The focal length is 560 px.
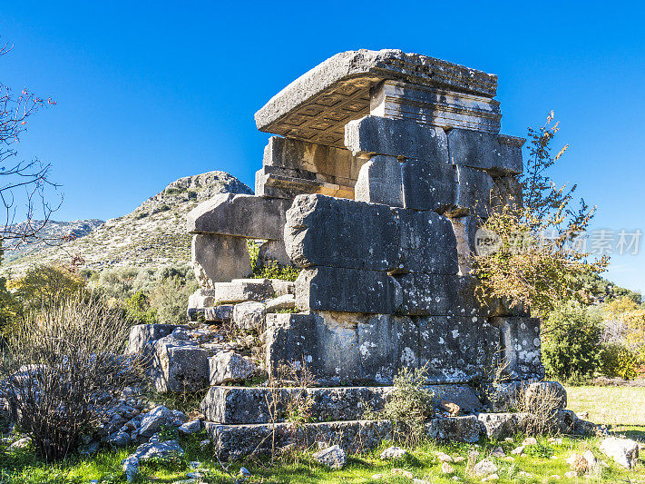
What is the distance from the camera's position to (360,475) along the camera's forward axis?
504 centimetres

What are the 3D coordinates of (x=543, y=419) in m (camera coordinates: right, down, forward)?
(2.60, 2.09, 6.66)

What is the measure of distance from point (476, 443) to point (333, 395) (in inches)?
69.9

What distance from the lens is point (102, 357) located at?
5631mm

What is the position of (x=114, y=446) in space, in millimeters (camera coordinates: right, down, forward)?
(-2011, 1976, 5412)

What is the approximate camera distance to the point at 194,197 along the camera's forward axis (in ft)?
119

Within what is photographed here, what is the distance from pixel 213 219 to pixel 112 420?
4.09 metres

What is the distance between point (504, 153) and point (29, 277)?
18.6 metres

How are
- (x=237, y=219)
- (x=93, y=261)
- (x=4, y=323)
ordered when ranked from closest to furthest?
1. (x=237, y=219)
2. (x=4, y=323)
3. (x=93, y=261)

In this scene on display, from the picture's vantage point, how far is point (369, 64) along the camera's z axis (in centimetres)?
715

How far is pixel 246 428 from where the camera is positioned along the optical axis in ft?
17.2

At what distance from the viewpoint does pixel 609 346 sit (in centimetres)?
1726

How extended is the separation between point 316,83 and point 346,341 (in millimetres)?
3792

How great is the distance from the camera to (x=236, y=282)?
836cm

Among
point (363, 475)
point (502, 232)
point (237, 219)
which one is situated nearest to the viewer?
point (363, 475)

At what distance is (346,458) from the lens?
5.42m

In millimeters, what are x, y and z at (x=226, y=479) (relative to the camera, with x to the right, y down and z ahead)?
(-792, 1957, 4620)

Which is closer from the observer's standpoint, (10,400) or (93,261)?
(10,400)

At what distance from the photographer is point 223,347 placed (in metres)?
6.79

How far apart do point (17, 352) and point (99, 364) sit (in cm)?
82

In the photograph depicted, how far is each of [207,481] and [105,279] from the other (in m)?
21.1

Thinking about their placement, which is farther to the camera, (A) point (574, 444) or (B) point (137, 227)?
(B) point (137, 227)

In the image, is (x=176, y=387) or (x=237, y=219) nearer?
(x=176, y=387)
